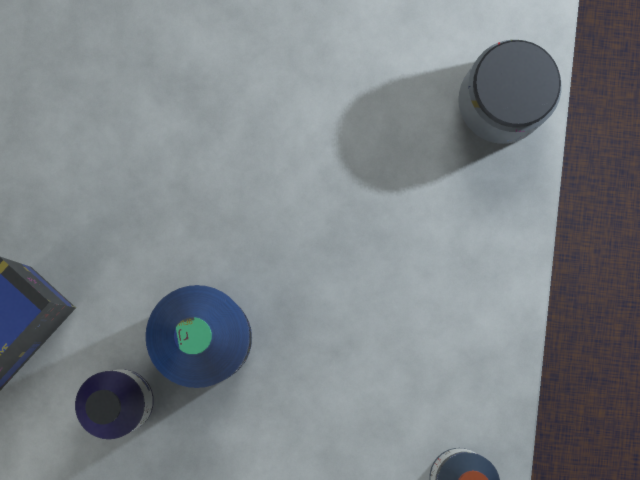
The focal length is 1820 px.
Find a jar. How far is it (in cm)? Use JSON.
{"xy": [510, 91], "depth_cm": 168.7}
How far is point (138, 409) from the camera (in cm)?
163.8
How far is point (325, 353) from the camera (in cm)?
179.0
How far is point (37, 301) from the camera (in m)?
1.576
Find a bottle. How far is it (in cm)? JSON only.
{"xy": [198, 336], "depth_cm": 147.8}
